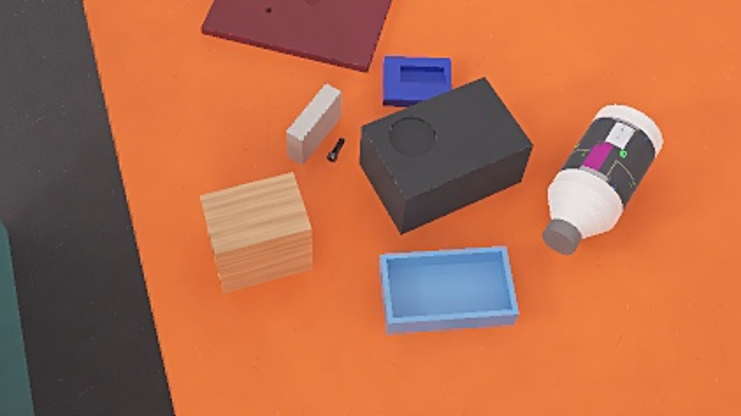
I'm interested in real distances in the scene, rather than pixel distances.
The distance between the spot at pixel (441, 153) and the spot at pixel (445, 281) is 106mm.
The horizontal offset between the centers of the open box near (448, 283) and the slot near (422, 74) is 220mm.
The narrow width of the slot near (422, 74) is 19mm.
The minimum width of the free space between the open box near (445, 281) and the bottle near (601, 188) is 31mm.
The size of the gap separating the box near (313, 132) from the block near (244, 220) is 50mm.
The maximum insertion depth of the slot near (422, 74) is 8mm.
